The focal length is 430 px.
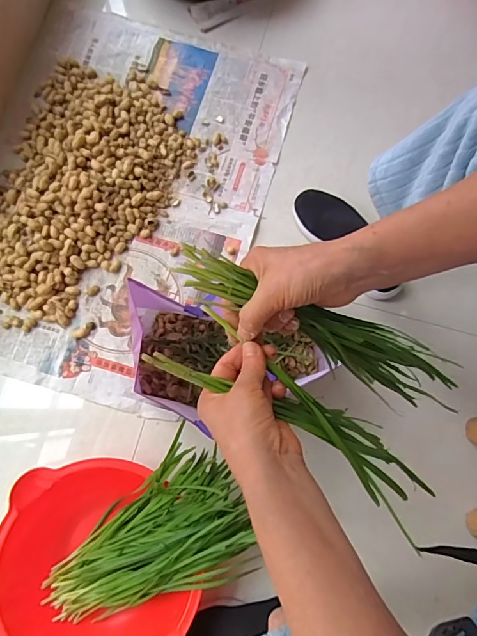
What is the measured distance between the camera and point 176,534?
24.21 inches

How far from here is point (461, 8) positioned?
96.1cm

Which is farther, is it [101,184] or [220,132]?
[220,132]

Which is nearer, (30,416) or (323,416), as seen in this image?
(323,416)

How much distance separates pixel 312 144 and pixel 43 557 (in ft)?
2.839

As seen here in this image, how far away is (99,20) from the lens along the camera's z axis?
2.963 feet

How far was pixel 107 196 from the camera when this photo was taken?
2.568ft

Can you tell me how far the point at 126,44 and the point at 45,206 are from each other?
16.02 inches

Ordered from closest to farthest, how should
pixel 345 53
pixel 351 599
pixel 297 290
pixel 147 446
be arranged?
pixel 351 599 → pixel 297 290 → pixel 147 446 → pixel 345 53

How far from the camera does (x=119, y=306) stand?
77.9 centimetres

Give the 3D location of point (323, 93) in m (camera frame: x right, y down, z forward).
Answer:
(0.178, -0.470, 0.907)

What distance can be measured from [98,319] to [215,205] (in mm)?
303

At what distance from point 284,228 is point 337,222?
0.098 m

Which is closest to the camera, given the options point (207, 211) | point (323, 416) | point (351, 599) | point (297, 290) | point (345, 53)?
point (351, 599)

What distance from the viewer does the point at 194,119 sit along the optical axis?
864 millimetres

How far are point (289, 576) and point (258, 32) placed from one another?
99.7cm

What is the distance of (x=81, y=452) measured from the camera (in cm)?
73.2

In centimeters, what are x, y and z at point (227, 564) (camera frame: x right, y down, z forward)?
(-1.5, 33.9, 59.8)

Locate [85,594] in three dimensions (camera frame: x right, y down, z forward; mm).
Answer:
(-230, 416, 653)

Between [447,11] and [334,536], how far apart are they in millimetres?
1132

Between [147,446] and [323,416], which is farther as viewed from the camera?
[147,446]

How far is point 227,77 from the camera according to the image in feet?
2.916

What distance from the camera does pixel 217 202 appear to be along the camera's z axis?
82.4 cm
